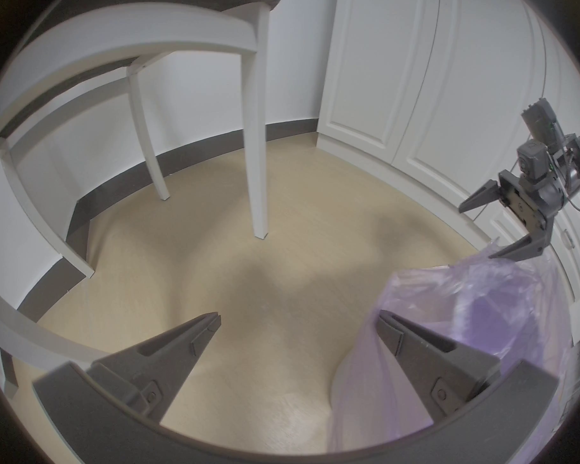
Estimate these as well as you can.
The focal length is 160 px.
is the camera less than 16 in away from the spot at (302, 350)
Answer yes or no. Yes
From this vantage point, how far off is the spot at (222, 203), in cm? 46.5
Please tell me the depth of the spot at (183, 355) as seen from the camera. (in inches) 2.1
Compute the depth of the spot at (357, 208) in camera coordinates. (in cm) 50.3
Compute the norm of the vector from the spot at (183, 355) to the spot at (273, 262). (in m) 0.300
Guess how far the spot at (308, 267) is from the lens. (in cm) 35.3
